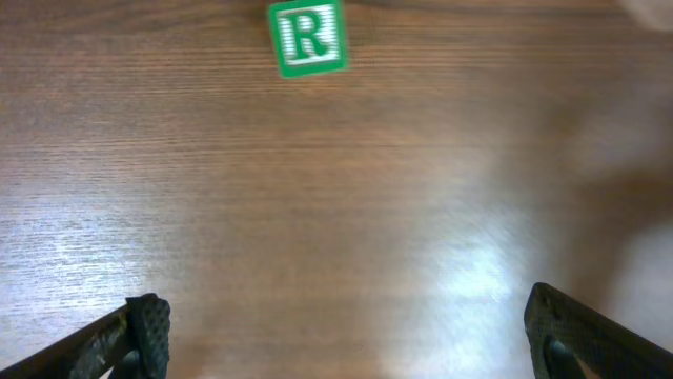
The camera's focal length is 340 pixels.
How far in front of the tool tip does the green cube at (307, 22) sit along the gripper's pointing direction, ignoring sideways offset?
About 114 mm along the axis.
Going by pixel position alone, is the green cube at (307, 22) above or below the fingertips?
The green cube at (307, 22) appears above the fingertips in the frame.
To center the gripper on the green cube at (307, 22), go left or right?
Looks like left.
